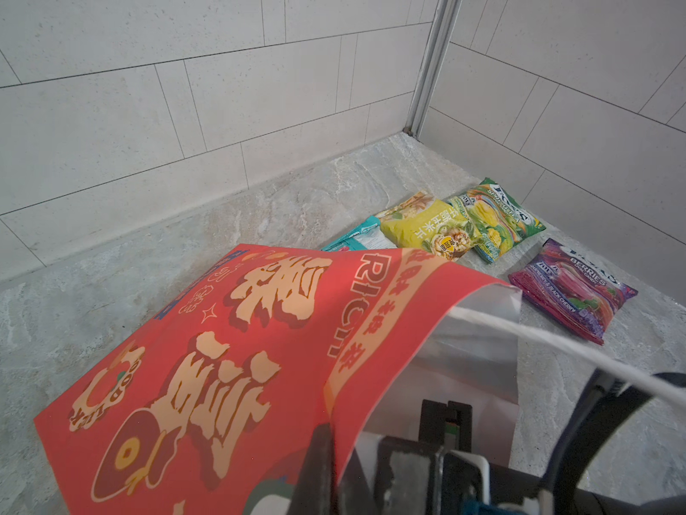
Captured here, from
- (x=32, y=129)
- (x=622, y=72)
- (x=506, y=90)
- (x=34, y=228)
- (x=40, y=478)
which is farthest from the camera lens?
(x=506, y=90)

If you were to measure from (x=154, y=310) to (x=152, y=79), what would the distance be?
0.922ft

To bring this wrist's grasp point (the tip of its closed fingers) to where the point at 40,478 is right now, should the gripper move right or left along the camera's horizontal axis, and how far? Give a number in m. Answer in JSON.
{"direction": "left", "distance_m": 0.270}

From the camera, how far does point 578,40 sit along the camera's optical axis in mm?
517

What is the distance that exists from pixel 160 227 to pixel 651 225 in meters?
0.834

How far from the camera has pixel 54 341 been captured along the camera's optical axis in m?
0.313

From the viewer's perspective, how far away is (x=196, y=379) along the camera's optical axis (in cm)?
15.1

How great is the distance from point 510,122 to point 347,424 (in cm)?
73.6

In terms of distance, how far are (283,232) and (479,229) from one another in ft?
1.088

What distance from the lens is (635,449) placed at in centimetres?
33.1

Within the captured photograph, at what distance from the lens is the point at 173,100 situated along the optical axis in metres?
0.396

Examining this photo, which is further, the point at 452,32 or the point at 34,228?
the point at 452,32

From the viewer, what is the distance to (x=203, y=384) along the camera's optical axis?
0.152 meters

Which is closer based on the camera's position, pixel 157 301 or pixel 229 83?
pixel 157 301

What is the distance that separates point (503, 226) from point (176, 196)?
560 millimetres

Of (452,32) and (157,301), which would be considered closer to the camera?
(157,301)

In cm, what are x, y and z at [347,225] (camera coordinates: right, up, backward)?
(0.6, 4.9, -48.2)

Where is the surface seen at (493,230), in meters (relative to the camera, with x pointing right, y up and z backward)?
(0.257, 0.042, -0.505)

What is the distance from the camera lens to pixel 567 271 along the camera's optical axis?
0.462m

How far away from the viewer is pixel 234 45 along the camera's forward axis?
1.334ft

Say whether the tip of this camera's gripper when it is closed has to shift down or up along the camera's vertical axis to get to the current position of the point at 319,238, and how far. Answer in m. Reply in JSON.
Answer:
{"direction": "up", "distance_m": 0.081}

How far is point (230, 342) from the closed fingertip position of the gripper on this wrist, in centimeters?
9.3

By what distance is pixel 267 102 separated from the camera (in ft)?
1.580

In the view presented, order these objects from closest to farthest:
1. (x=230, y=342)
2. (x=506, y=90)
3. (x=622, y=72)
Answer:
1. (x=230, y=342)
2. (x=622, y=72)
3. (x=506, y=90)

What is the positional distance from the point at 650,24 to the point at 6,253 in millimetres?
956

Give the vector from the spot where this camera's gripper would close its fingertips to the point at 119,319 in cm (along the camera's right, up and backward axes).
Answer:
(-27.1, -1.7, -24.5)

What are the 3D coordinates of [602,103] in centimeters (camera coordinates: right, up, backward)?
(44.7, 24.8, -52.4)
